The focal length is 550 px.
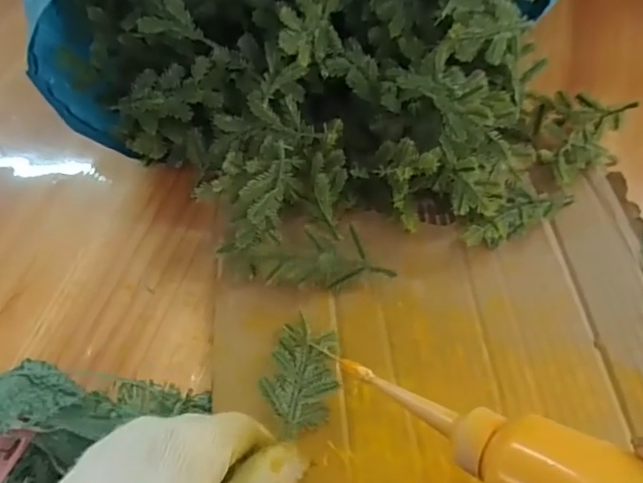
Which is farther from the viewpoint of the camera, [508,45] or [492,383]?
[508,45]

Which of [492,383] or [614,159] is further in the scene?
[614,159]

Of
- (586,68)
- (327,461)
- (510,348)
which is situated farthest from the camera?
(586,68)

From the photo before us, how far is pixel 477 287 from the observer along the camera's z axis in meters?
0.359

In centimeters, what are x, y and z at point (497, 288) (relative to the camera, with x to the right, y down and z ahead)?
(11.4, 3.1, 35.7)

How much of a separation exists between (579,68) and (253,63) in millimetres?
290

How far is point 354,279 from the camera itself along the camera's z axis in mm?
365

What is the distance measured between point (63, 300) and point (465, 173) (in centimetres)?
28.3

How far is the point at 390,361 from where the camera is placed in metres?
0.336

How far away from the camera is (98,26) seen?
407mm

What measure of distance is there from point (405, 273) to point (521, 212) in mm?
91

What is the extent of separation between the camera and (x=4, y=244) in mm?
412

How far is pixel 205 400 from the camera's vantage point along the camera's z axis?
33.0 cm

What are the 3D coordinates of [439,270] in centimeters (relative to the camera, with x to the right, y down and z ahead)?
(7.8, 1.9, 36.7)

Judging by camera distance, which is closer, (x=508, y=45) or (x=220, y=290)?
(x=220, y=290)

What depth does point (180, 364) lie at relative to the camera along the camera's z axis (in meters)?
0.346

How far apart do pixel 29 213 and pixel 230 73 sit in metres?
0.192

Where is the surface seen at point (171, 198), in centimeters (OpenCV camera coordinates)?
(-11.6, -3.3, 42.9)

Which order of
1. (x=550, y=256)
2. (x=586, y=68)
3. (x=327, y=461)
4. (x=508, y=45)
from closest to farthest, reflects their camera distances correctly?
1. (x=327, y=461)
2. (x=550, y=256)
3. (x=508, y=45)
4. (x=586, y=68)

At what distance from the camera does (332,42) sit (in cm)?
39.1

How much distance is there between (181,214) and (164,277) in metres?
0.056

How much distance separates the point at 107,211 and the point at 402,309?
240 mm

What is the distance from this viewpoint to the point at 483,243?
37.6cm
